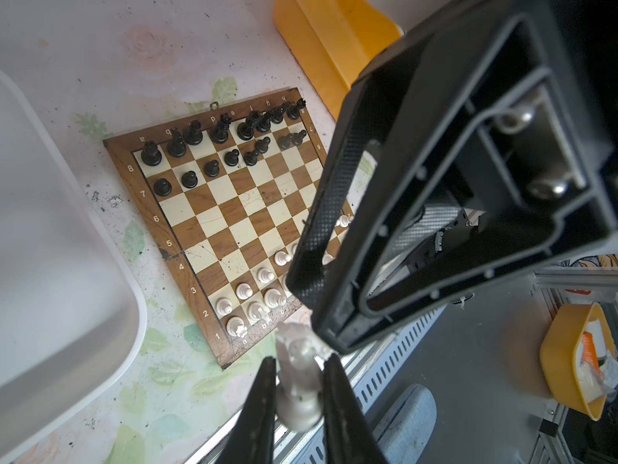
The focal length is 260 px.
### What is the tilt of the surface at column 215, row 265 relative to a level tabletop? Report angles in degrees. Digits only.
1

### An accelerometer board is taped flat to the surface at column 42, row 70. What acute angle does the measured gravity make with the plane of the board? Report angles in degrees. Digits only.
90

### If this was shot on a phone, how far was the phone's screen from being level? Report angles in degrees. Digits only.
31

